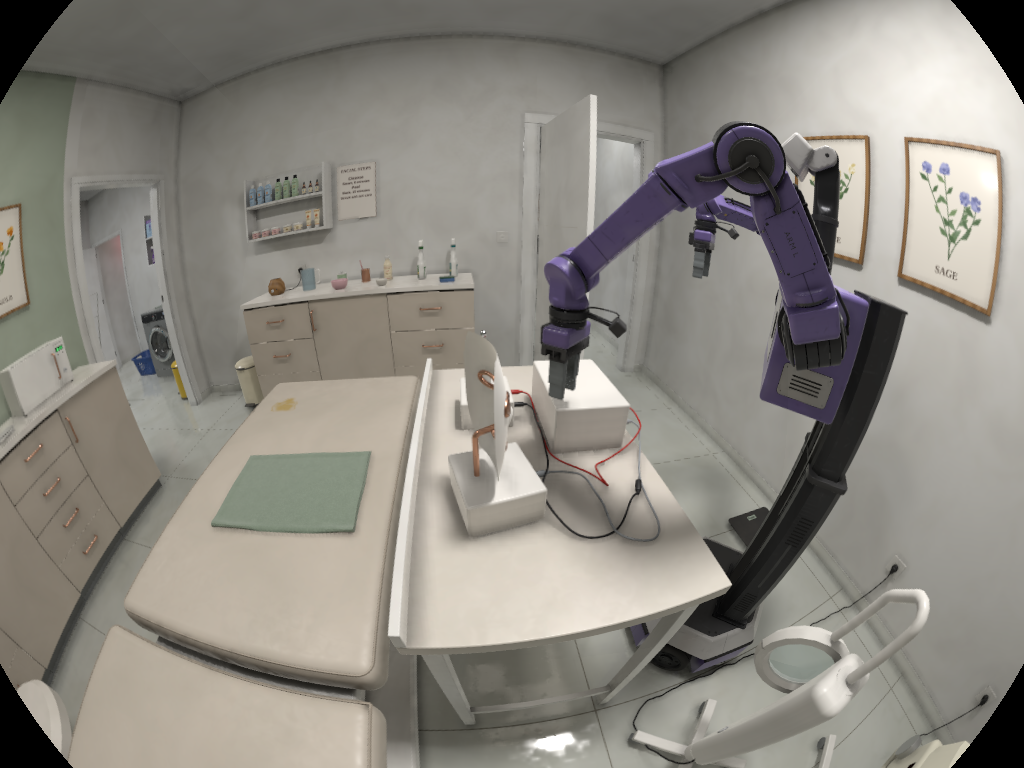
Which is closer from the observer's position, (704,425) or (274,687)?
(274,687)

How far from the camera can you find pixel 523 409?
0.888 metres

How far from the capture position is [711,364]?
2120 millimetres

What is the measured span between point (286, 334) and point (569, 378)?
2.171 meters

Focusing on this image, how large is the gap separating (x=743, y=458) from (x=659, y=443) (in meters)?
0.564

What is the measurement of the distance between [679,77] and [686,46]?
0.292 metres

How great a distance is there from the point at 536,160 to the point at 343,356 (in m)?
1.955

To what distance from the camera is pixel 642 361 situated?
10.137ft

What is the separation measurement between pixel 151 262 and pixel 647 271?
568.6 cm

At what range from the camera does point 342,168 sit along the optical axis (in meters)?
2.018

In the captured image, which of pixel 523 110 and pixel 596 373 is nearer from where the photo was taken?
pixel 596 373

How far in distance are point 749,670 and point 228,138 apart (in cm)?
444.4

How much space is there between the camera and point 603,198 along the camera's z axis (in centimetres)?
358.4

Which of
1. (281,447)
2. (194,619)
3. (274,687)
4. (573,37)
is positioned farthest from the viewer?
(573,37)

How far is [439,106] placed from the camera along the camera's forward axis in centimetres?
193.9

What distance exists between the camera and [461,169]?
7.172ft

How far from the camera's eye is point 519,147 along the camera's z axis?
216.3 cm

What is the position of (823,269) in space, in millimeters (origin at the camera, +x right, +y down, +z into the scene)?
(406, -149, 314)

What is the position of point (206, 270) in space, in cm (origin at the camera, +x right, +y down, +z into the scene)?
(-262.5, -97.5, 210.3)

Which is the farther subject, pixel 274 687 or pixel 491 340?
pixel 491 340

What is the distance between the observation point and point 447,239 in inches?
94.64

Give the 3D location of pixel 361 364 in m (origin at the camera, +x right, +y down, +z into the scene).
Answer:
(-1.015, -0.131, 2.222)

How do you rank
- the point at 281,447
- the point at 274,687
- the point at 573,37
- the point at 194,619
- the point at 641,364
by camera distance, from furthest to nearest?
the point at 641,364
the point at 573,37
the point at 281,447
the point at 194,619
the point at 274,687
